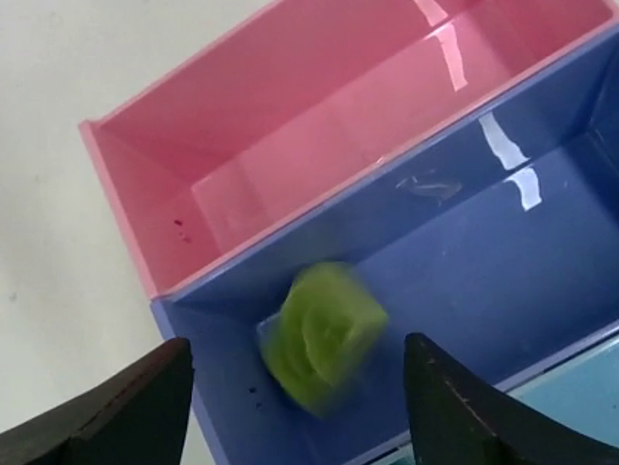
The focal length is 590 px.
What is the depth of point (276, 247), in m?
0.189
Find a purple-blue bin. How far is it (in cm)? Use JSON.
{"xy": [610, 197], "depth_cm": 22.0}
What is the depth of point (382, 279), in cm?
24.0
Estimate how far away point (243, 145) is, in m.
0.264
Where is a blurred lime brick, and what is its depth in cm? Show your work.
Location: (323, 332)
Edges: (283, 390), (357, 279)
Span in pixels = √((357 - 283)² + (390 - 279)²) = 133 px
True span ≈ 5.0 cm
Depth = focal length · true span / span in pixels = 590 · 5.0 / 133 = 22.2 cm
